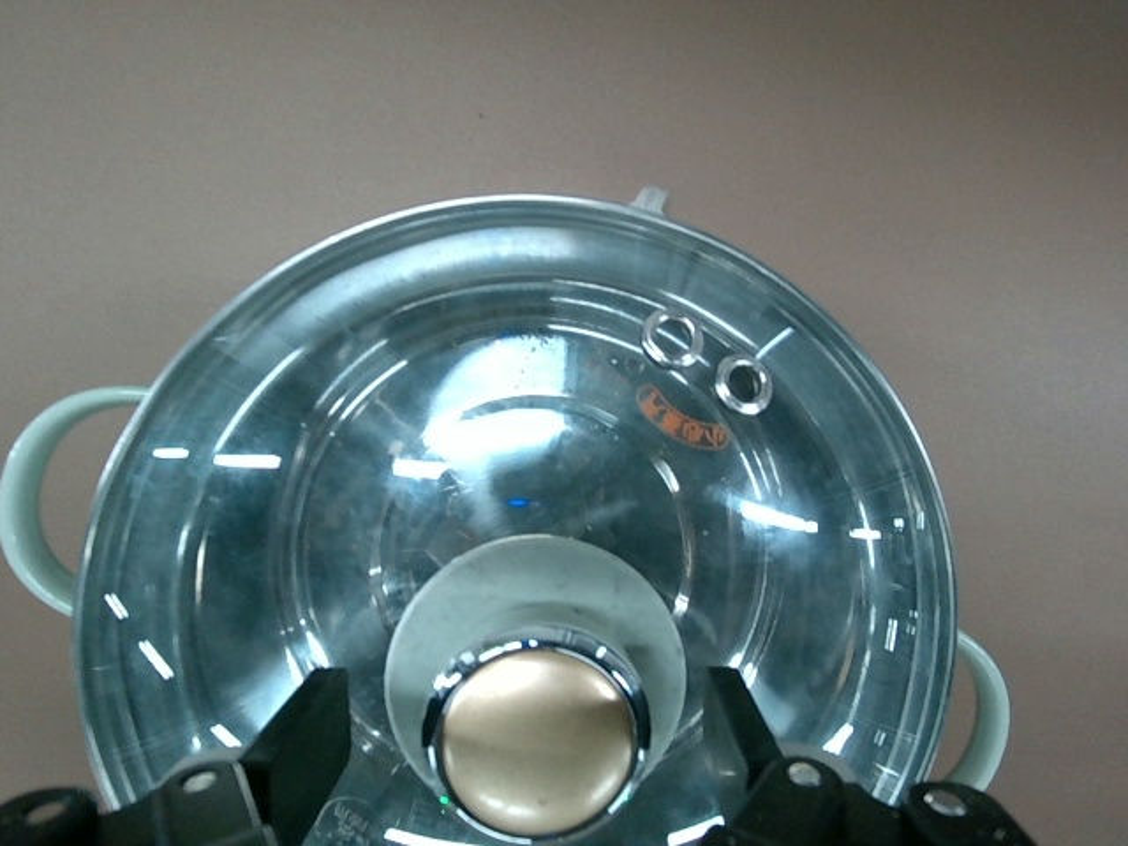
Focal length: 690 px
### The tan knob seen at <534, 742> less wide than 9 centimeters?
Yes

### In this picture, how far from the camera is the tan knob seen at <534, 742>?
13.7 centimeters

